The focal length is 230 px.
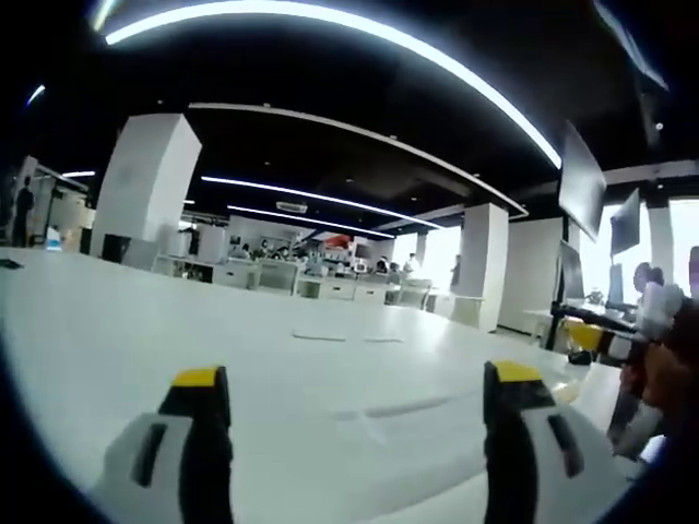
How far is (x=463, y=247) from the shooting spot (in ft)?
15.450

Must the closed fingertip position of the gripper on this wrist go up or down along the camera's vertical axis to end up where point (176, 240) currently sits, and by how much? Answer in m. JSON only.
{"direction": "up", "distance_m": 0.289}

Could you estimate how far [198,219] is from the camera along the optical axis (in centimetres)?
462.2

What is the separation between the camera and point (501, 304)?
4.368m

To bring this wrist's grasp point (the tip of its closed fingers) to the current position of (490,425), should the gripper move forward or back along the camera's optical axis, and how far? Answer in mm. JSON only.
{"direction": "back", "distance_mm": 67}

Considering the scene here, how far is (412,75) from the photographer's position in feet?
5.802

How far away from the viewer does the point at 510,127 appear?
2.054 m

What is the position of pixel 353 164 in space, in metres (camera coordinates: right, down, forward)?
(-0.011, -1.714, 3.831)

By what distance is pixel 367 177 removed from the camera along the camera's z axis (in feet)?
14.012

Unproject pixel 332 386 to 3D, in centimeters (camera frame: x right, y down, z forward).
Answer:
(-3.3, 19.2, 31.1)

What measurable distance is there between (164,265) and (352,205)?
420.1cm

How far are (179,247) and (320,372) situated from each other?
8.815 ft

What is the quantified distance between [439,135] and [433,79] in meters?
1.034

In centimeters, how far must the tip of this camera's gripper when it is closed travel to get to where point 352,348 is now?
41.0

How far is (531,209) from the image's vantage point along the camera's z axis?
4028 mm

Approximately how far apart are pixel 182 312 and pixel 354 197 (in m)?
5.137

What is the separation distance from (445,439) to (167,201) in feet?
11.611

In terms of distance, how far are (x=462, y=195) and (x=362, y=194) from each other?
2.260 meters

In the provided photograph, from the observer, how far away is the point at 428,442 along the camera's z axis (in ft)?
0.612

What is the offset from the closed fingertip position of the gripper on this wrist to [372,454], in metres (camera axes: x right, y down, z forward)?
(0.022, 0.143, 0.043)

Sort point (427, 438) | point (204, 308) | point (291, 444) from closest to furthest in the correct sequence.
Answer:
point (291, 444), point (427, 438), point (204, 308)

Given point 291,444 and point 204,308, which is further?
point 204,308

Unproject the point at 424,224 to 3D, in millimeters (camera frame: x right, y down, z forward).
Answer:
(1770, -918, 5543)

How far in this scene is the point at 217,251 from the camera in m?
2.243

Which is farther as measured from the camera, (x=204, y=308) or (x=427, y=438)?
(x=204, y=308)

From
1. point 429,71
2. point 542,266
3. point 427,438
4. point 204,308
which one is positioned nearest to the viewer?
point 427,438

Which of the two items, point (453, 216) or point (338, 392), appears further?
point (453, 216)
